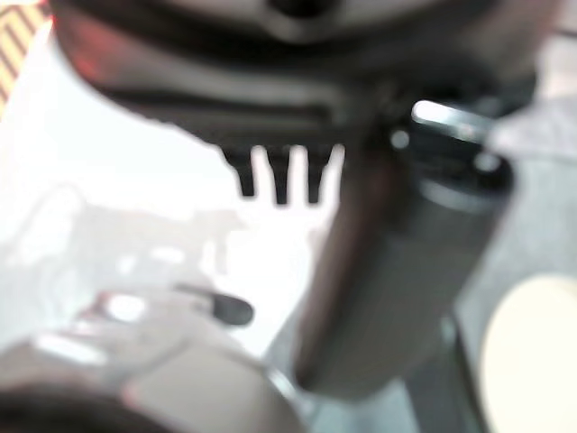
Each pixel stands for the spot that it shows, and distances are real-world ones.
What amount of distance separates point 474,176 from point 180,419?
110 millimetres

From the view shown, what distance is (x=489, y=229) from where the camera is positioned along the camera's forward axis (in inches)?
2.02

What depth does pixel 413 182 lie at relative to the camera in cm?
5.0

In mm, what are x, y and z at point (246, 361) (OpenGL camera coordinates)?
(-28, -69, -141)

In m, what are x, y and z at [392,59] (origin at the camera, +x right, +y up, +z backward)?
(0.014, 0.026, -0.043)

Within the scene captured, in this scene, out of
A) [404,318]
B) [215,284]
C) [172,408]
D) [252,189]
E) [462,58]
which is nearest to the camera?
[462,58]

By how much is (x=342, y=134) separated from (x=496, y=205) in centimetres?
3.3

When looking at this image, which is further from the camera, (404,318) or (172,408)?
(172,408)

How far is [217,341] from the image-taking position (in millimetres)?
152

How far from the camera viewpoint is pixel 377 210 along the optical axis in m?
0.057

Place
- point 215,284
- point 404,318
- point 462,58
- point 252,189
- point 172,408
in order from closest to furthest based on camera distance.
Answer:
point 462,58 → point 404,318 → point 172,408 → point 252,189 → point 215,284

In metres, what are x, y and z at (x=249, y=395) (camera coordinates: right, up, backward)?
(-0.022, -0.071, -0.115)

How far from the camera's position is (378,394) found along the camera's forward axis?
9.5cm

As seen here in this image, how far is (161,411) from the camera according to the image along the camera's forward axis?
0.294ft

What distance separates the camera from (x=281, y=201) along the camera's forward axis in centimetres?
17.9

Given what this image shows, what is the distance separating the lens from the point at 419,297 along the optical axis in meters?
0.062

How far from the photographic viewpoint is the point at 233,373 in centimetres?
12.4

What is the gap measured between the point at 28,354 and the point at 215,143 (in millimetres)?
101

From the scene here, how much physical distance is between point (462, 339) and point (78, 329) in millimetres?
232

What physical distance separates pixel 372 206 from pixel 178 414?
94 mm

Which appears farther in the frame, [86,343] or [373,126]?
[86,343]
